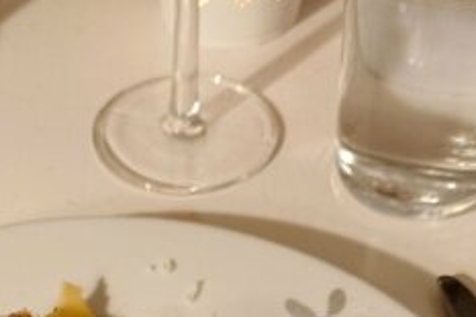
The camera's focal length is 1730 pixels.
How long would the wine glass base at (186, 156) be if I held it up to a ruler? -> 7.1 centimetres.
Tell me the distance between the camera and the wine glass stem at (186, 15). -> 65.4 centimetres.
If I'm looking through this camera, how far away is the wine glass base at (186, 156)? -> 65.9 centimetres.
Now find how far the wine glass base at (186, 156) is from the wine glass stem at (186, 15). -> 5.3 centimetres.
